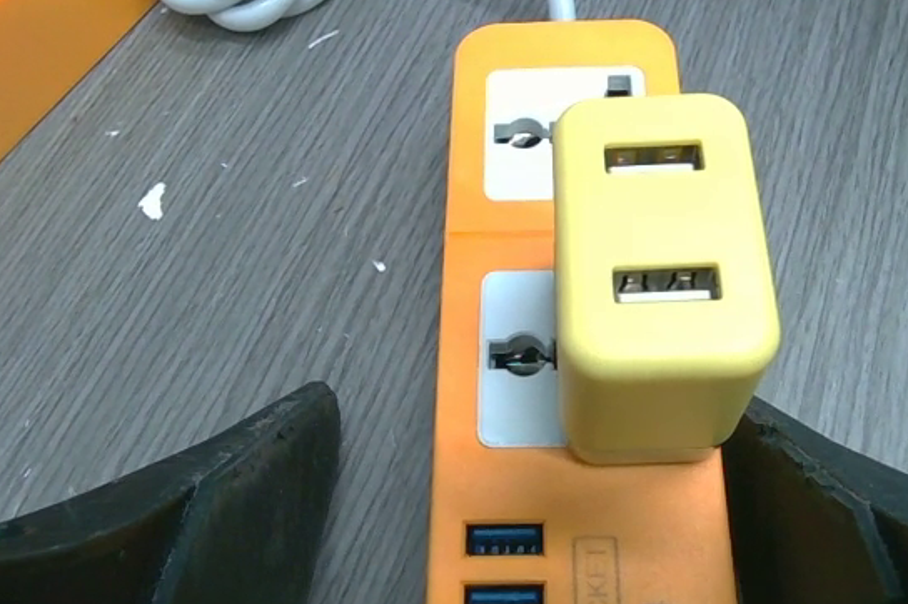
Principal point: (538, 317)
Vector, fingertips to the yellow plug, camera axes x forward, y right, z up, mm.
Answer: (-62, 18, 22)
